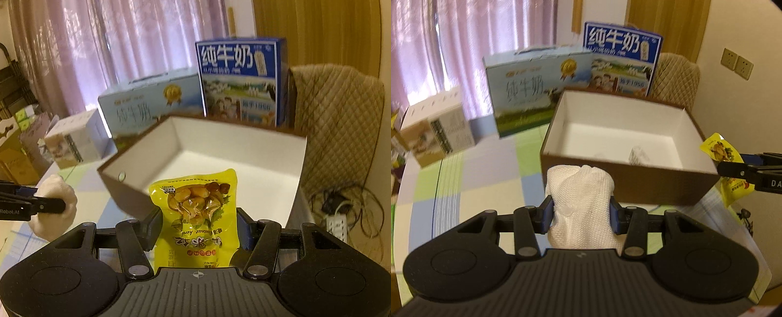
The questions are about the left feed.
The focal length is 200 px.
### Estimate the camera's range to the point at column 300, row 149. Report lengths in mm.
About 371 millimetres.

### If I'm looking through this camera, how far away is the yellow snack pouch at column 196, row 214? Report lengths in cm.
About 14.3 centimetres.

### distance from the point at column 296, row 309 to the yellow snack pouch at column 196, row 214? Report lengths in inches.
About 4.3 inches.

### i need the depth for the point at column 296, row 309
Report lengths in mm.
About 37 millimetres.

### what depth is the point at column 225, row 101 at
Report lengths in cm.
About 53.8 centimetres.

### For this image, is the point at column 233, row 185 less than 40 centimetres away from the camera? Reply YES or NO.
YES.

